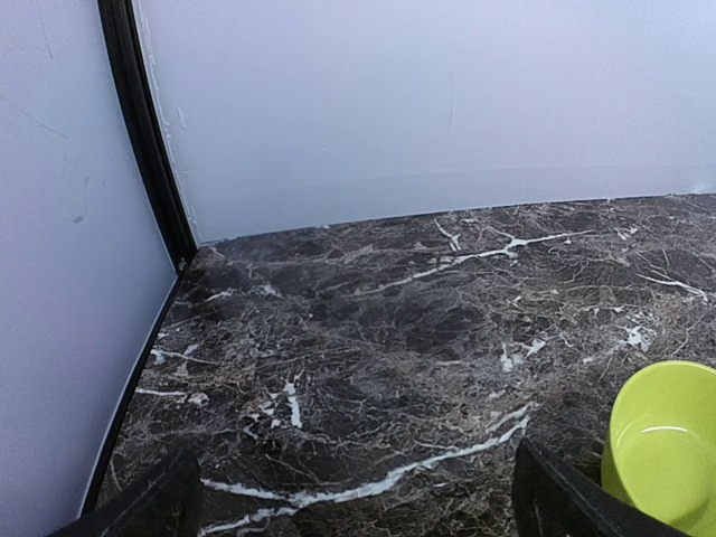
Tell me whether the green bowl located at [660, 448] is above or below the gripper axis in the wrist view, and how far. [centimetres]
down: 6.8 centimetres

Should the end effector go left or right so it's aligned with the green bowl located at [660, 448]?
right

